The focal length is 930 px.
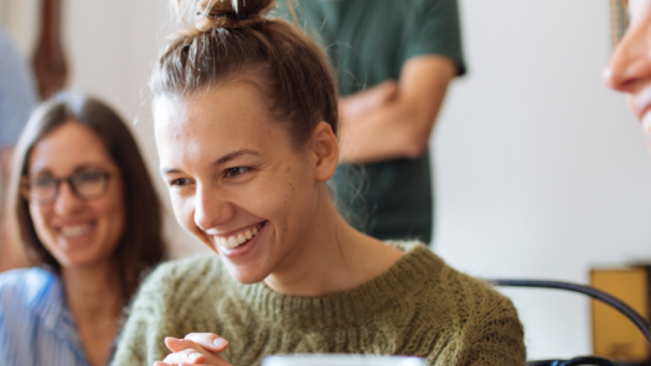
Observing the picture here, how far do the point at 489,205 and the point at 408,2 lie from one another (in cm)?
124

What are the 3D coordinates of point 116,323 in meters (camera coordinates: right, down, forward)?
(-0.41, 0.28, 1.82)

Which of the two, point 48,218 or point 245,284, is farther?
point 48,218

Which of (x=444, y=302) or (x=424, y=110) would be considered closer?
(x=444, y=302)

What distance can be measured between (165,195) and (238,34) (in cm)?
289

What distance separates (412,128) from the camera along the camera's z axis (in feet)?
7.22

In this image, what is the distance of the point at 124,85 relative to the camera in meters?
4.08

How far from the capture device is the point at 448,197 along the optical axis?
3374 millimetres

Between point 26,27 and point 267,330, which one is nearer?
point 267,330

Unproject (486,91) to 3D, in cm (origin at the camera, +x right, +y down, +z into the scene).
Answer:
(57, -32, 335)

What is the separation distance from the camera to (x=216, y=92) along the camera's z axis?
3.94 feet

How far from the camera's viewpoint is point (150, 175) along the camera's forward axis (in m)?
1.95

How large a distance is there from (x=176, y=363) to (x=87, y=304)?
98 centimetres

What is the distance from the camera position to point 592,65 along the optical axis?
324cm

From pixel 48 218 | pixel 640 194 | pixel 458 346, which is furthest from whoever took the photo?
pixel 640 194

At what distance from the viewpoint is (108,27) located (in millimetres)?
4005

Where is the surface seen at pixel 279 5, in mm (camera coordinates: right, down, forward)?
(-83, -314, 1657)

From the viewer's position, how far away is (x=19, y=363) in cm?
174

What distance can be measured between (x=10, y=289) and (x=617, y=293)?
1.60 meters

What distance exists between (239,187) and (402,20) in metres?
1.19

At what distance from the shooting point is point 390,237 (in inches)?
87.5

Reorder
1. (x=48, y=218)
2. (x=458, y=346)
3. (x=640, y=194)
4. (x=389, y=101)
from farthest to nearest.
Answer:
(x=640, y=194) > (x=389, y=101) > (x=48, y=218) > (x=458, y=346)

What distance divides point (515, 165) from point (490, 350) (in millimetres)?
2227
